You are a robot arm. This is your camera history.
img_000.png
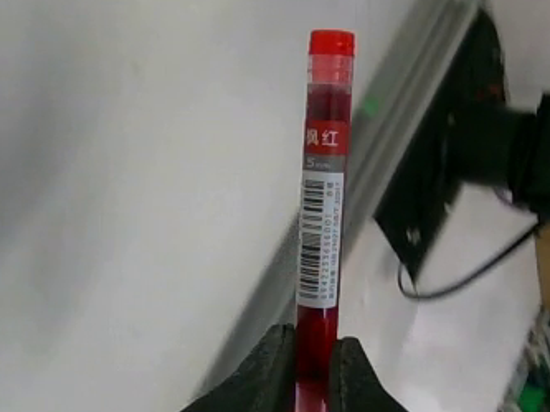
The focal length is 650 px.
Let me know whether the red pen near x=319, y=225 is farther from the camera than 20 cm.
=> nope
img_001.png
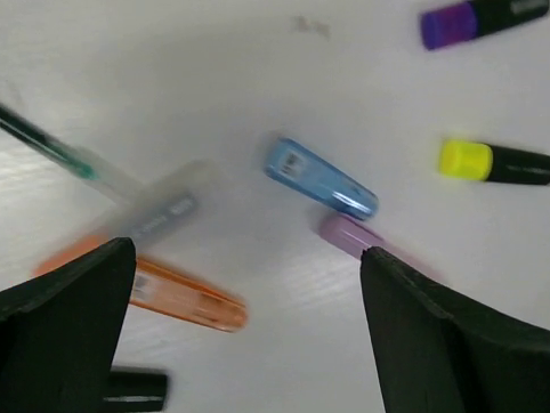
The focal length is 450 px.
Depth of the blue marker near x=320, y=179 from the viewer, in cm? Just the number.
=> 28.3
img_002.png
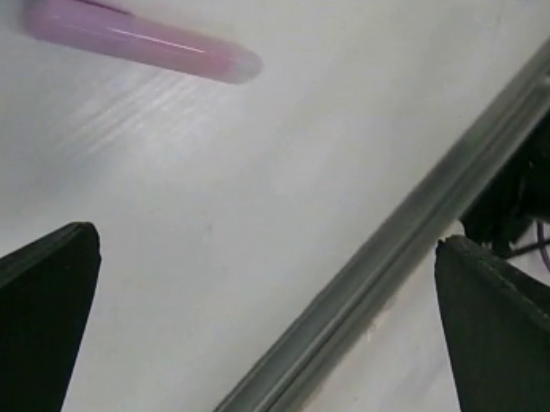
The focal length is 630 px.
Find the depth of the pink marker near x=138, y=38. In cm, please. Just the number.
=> 27.0
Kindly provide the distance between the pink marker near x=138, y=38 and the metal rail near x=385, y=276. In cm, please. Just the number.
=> 30.1
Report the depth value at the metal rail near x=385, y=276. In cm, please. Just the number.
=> 49.8
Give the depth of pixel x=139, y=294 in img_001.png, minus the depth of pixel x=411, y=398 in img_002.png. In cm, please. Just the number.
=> -31.3
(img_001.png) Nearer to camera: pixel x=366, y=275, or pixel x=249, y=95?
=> pixel x=366, y=275
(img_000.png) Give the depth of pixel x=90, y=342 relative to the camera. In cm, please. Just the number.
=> 28.1
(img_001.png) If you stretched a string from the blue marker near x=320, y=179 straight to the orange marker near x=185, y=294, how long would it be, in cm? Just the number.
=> 10.9
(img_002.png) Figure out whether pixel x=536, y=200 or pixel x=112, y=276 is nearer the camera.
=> pixel x=112, y=276
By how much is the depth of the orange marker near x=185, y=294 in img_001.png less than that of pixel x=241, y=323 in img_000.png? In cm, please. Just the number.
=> 9.0
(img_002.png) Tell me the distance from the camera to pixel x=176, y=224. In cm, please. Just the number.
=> 33.5
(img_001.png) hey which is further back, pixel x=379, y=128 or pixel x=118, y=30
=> pixel x=379, y=128
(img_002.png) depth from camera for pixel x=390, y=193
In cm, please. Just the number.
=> 46.3
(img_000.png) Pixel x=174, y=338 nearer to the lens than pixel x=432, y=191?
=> yep
